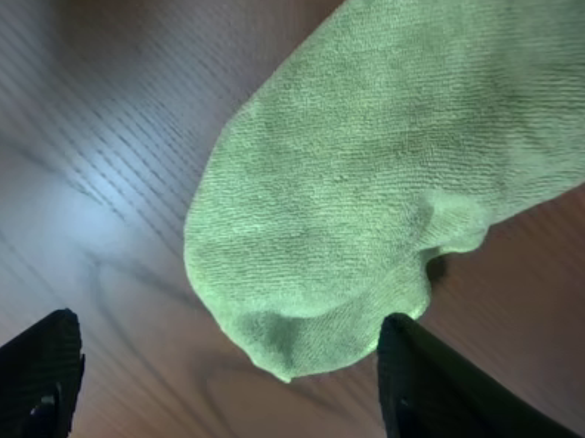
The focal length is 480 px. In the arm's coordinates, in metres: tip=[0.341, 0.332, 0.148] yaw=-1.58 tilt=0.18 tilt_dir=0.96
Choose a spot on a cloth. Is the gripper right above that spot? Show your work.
Cloth: at (498, 73)
Spot straight below the gripper: (269, 163)
Error right in the image ≈ 0.085 m
Error up in the image ≈ 0.043 m
Image right, in the arm's axes = (cos(yaw), sin(yaw)) = (cos(-1.58), sin(-1.58)) = (-0.009, -1.000)
Image up, in the arm's axes = (-sin(yaw), cos(yaw)) = (1.000, -0.009)
Move = error right × image right + error up × image up = 0.085 × (-0.009, -1.000) + 0.043 × (1.000, -0.009) = (0.042, -0.085) m
Target = tip + move = (0.341, 0.332) + (0.042, -0.085) = (0.383, 0.247) m
Length of the move = √(0.042² + (-0.085)²) = 0.095 m
Lined up (within 0.02 m)? 0.095 ≥ 0.02, so no
